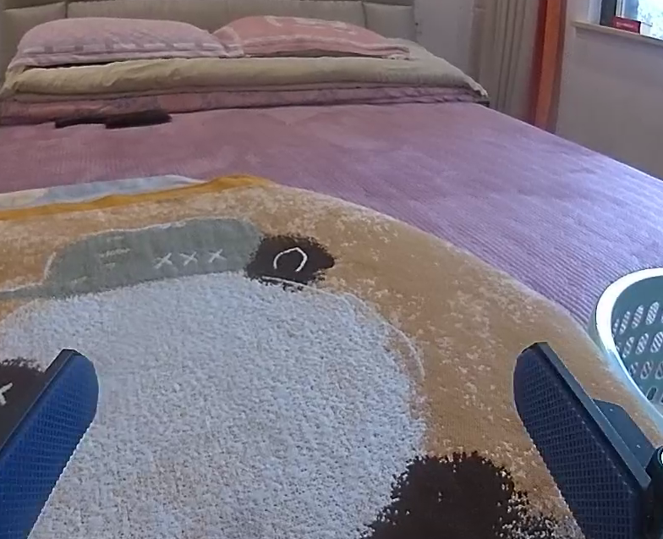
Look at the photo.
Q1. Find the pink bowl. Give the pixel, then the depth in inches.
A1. I can't tell, because I don't see any pink bowl.

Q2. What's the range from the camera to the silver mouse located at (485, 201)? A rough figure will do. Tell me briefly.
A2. I can't spot any silver mouse.

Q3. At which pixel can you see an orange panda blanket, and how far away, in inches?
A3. (172, 377), 9 inches

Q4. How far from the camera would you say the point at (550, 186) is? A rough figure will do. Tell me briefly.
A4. Roughly 43 inches from the viewpoint.

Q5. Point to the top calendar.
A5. I can't see the top calendar here.

